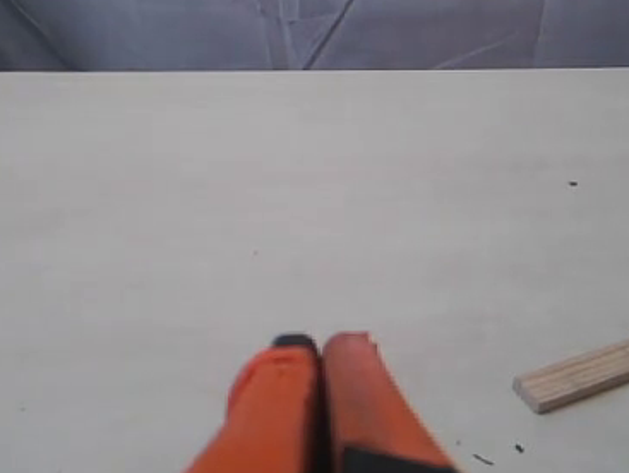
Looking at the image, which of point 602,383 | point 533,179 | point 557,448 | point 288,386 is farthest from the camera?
point 533,179

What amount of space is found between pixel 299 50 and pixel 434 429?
1.713 feet

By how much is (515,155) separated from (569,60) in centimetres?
30.9

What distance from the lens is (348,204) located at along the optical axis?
52.0cm

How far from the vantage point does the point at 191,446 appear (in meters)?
0.358

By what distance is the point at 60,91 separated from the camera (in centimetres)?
63.7

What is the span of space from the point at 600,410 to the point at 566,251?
0.126m

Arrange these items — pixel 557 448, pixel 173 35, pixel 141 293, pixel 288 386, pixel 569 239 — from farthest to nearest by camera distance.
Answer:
pixel 173 35
pixel 569 239
pixel 141 293
pixel 557 448
pixel 288 386

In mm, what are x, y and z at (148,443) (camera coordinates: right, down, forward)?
(-69, 85, 359)

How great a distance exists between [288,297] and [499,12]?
48.2 centimetres

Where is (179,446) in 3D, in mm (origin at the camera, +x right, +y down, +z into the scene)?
(-56, 86, 359)

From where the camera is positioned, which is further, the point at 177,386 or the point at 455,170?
the point at 455,170

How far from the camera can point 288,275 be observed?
1.504 ft

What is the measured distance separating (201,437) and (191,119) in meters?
0.301

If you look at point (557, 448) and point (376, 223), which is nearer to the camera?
point (557, 448)

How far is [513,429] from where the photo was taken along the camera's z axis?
374 millimetres

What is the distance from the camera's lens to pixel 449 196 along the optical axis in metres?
0.536

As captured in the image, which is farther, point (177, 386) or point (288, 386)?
point (177, 386)

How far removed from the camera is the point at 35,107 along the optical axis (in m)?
0.612

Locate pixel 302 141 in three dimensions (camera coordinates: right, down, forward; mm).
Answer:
(-8, -67, 588)

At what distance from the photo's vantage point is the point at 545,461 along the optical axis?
360 millimetres

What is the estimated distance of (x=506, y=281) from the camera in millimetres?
463

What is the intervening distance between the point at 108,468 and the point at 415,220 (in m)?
0.239
